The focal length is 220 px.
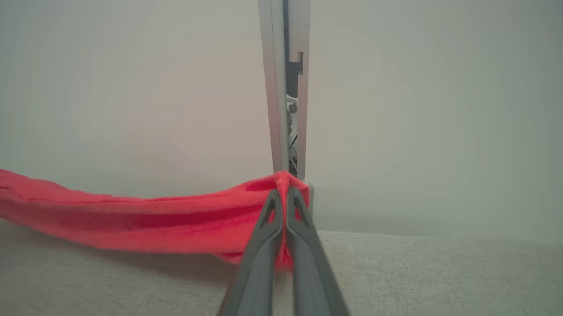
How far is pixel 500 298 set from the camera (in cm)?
16.3
